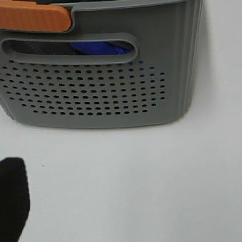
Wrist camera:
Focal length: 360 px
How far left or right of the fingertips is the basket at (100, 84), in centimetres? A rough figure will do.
7 cm to the left

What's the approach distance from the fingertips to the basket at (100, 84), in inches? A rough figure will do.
10 in

